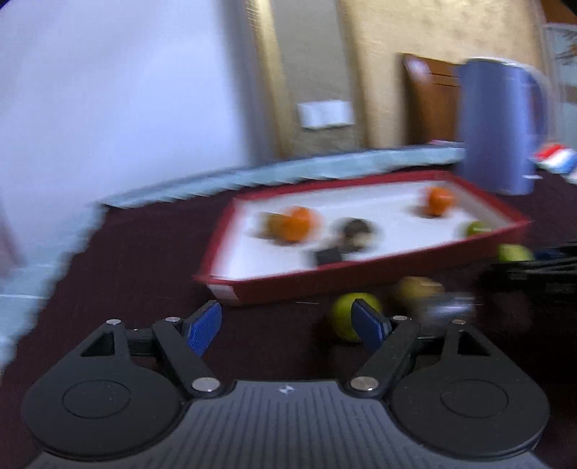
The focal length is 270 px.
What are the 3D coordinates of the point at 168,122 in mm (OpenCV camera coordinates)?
(-423, -421, 839)

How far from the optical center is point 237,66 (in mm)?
811

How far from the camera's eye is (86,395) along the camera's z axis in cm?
4.6

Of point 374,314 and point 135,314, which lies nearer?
point 374,314

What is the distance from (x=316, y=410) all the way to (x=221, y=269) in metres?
0.207

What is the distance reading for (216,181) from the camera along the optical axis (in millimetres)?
618

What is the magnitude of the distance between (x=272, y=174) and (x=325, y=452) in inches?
22.76

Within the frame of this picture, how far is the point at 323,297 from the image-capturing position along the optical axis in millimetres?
222

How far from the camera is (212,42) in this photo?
0.748 m

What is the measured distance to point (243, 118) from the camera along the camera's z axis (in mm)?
906

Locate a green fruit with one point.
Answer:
(344, 319)

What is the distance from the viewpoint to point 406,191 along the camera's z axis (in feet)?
1.212

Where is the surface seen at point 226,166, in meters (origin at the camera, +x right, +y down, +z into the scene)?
(-0.222, -0.274, 0.967)

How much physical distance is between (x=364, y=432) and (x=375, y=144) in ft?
3.816

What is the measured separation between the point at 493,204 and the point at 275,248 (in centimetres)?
27.4

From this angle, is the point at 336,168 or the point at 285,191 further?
the point at 336,168

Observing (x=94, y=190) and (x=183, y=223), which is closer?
(x=183, y=223)

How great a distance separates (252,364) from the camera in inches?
6.84
